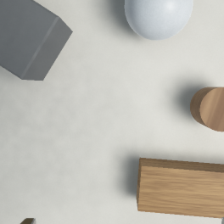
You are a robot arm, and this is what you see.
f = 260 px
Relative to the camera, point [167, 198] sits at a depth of 7 inches.
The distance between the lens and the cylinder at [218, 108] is 7 inches.
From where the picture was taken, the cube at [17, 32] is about 6 inches away.
